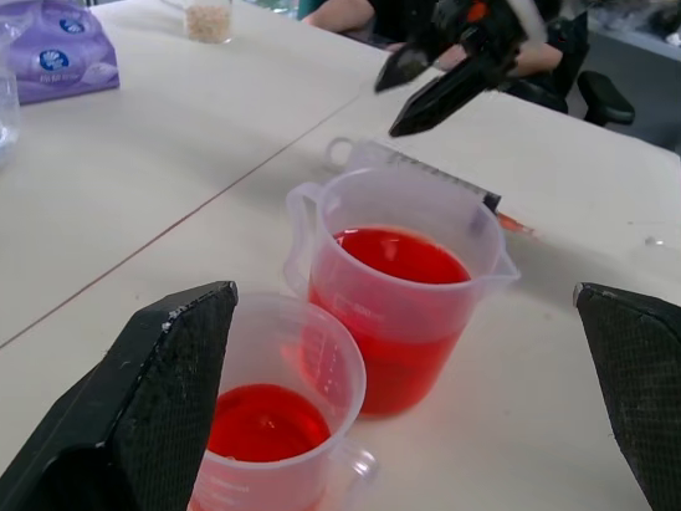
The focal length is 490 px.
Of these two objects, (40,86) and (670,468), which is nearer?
(670,468)

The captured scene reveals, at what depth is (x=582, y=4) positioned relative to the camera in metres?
0.281

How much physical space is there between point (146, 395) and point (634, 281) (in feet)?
1.387

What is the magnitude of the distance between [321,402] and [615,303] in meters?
0.166

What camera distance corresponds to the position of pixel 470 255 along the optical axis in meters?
0.258

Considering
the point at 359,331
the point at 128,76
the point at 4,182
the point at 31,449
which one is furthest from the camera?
the point at 128,76

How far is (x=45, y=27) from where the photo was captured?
0.429 metres

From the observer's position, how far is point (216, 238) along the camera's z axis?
0.351 m

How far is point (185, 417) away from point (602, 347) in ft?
0.240

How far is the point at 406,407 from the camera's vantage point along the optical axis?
26.3cm

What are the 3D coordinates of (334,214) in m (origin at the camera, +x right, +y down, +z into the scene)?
(-0.003, -0.022, 0.262)

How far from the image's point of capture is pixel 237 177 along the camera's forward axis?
0.406m

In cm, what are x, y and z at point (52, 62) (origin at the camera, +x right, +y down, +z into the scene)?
(-25.2, -16.9, 43.7)

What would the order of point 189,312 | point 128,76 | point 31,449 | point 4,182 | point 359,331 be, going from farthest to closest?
point 128,76, point 4,182, point 359,331, point 189,312, point 31,449

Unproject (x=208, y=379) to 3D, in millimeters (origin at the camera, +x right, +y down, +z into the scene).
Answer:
(-22, 21, 84)

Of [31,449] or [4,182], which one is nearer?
[31,449]

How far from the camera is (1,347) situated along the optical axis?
0.264 metres

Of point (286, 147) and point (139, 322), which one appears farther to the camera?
point (286, 147)

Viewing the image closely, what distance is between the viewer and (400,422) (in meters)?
0.257

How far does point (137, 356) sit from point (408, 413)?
21.8cm

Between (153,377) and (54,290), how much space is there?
0.271 metres

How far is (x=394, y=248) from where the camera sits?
10.69 inches

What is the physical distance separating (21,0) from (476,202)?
0.415 metres
